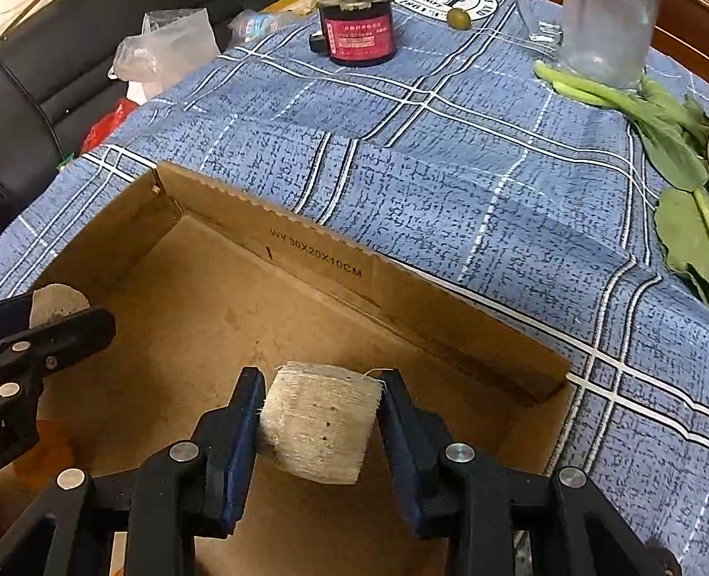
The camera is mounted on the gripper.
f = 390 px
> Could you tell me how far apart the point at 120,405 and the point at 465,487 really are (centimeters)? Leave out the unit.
14.5
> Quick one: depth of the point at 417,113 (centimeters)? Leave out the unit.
22.6
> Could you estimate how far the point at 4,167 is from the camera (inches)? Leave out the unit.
23.9
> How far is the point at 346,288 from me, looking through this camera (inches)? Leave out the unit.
5.9
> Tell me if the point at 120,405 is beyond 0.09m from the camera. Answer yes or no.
Yes.
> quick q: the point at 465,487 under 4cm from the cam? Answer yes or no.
No.
